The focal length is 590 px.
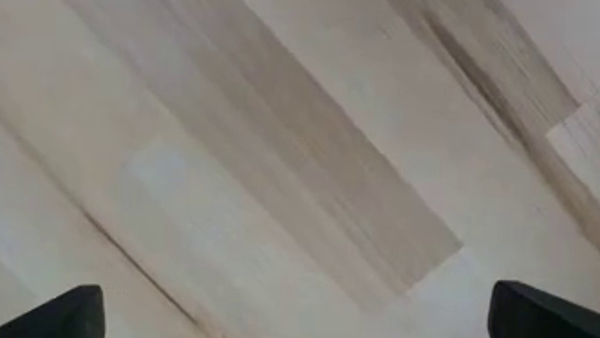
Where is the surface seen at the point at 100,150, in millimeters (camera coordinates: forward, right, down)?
(206, -71, -6)

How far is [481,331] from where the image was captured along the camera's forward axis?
22.0 cm

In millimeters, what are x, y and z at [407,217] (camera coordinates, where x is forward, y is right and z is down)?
(211, 38, 18)

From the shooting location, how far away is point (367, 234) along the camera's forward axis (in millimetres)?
213

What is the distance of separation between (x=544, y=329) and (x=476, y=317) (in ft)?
0.438

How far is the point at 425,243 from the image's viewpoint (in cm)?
21.3

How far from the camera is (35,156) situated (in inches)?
8.13

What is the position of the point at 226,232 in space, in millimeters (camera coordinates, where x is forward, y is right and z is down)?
(212, -27, 23)

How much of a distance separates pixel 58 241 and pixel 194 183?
0.188 ft

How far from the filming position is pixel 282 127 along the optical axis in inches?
8.06

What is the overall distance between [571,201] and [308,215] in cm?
9.1

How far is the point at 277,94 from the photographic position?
0.202 meters

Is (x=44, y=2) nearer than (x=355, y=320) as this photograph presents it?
Yes

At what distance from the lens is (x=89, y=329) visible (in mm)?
93

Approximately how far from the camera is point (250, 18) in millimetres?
197

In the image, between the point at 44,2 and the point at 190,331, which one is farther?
the point at 190,331

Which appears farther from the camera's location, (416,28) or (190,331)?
(190,331)

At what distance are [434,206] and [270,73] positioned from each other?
0.074m

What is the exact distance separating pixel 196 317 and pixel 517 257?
0.393 ft

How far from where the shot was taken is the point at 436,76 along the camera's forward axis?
7.91 inches

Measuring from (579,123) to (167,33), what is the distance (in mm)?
140
